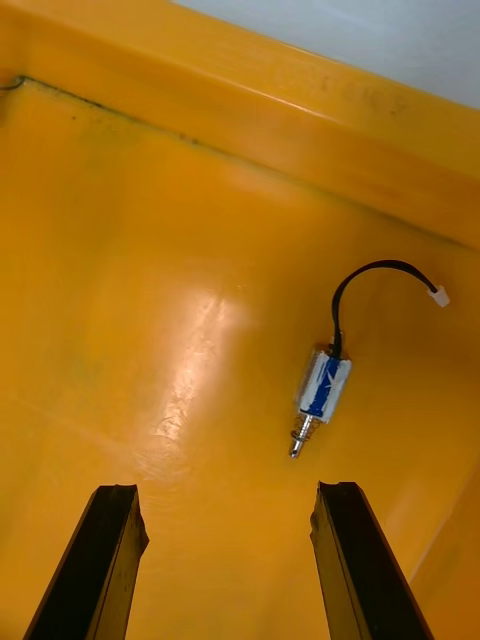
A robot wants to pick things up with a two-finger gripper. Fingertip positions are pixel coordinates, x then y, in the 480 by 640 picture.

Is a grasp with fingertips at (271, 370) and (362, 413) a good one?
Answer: Yes

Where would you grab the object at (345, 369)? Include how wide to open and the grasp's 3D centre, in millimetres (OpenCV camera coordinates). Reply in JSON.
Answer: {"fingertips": [[277, 379], [358, 407]], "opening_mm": 38, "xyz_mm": [39, 37, 178]}

